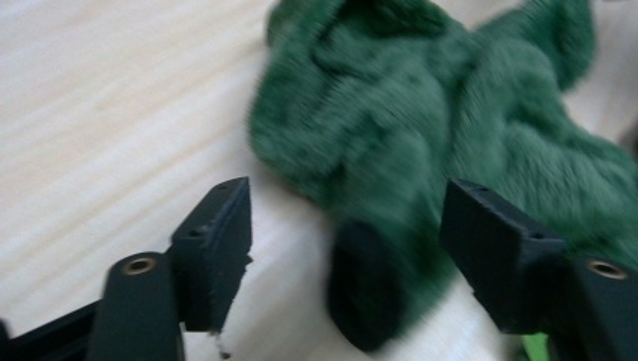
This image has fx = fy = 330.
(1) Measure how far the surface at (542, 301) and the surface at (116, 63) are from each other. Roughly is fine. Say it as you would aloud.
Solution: Twenty-one centimetres.
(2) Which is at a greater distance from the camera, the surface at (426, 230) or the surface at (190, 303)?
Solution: The surface at (426, 230).
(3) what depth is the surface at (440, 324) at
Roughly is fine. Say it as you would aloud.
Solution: Thirteen centimetres.
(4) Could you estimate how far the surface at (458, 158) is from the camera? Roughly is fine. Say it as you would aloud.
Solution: Twelve centimetres.
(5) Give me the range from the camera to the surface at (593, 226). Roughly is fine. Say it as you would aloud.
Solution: Ten centimetres.
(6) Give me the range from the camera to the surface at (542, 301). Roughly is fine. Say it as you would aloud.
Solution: Seven centimetres.
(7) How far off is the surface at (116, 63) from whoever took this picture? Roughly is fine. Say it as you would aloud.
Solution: Eighteen centimetres.
